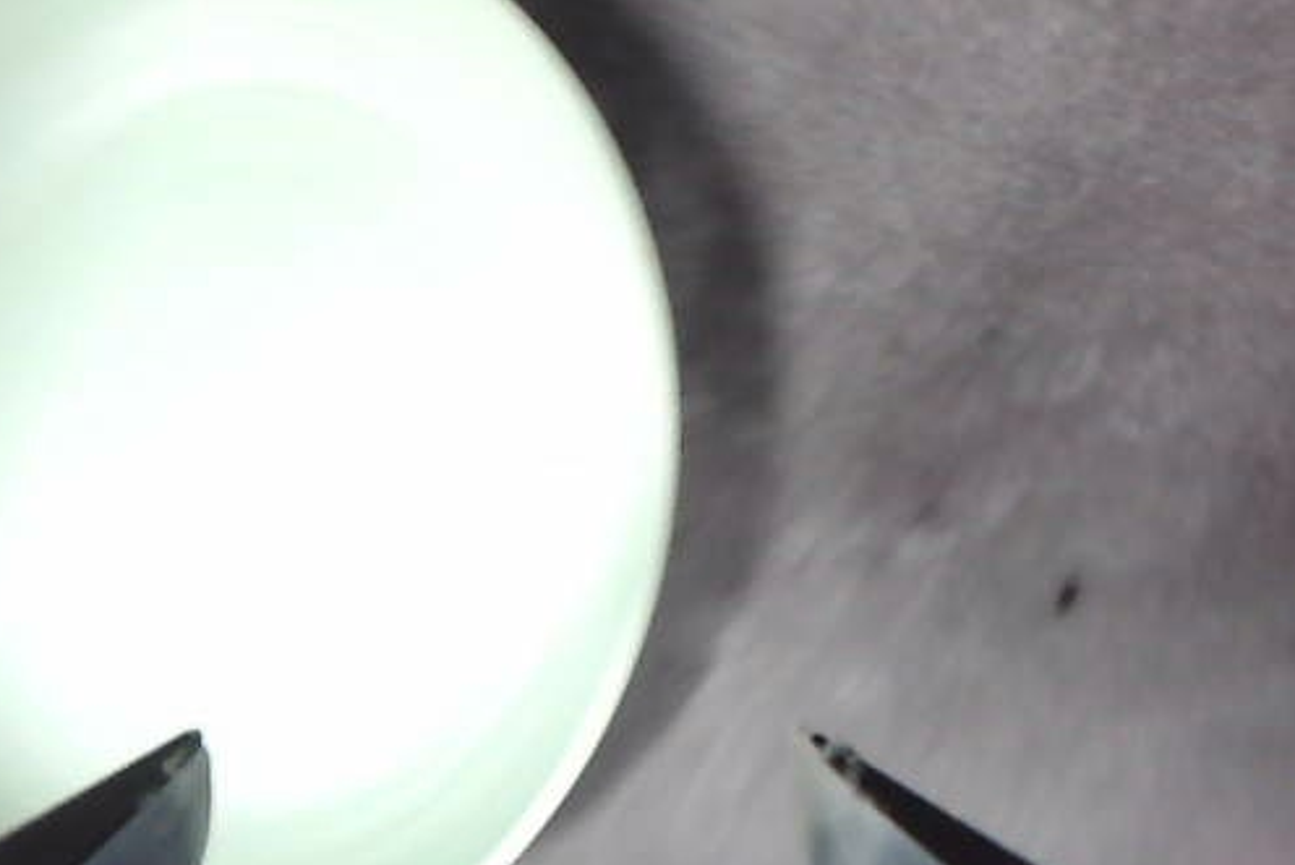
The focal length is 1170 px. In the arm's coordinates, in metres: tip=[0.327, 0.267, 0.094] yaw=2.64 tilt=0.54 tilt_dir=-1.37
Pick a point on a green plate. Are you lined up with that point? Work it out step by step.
Green plate: pixel (218, 489)
Spot straight below the gripper: (676, 699)
Gap right in the picture: about -0.092 m
Gap up in the picture: about 0.037 m
Picture right, in the arm's axes = (cos(yaw), sin(yaw)) = (cos(2.64), sin(2.64)) = (-0.877, 0.481)
Picture up, in the arm's axes = (-sin(yaw), cos(yaw)) = (-0.481, -0.877)
Move = gap right * picture right + gap up * picture up = -0.092 * (-0.877, 0.481) + 0.037 * (-0.481, -0.877) = (0.063, -0.077) m
Goal = tip + move = (0.327, 0.267) + (0.063, -0.077) = (0.390, 0.190) m
Length of the move = sqrt(0.063^2 + (-0.077)^2) = 0.099 m
Lined up (within 0.02 m)? 0.099 >= 0.02, so no
